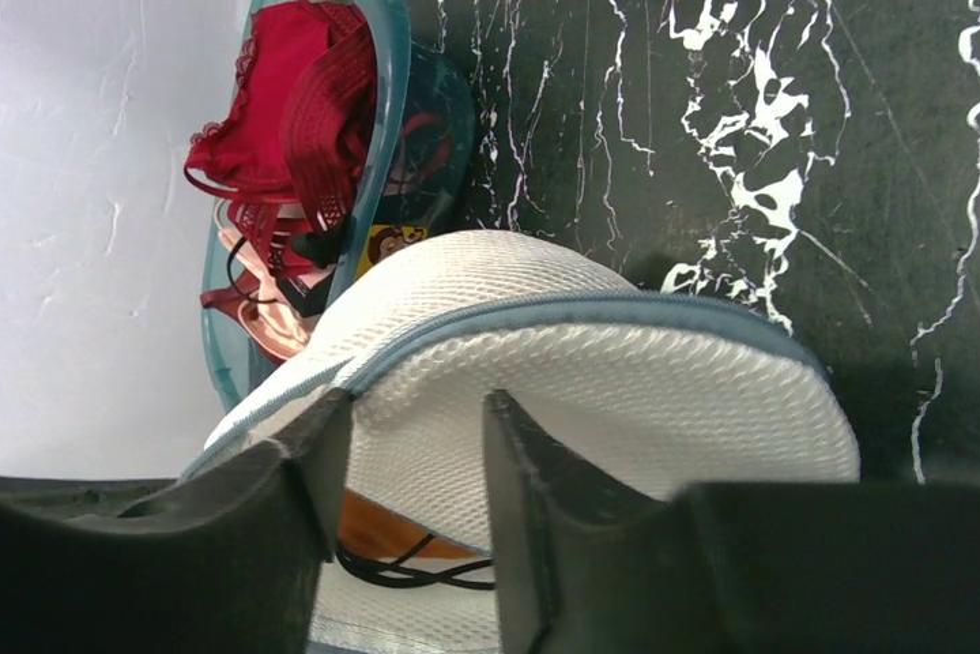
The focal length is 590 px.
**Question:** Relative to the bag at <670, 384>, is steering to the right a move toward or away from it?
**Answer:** toward

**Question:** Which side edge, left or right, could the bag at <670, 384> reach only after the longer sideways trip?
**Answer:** left

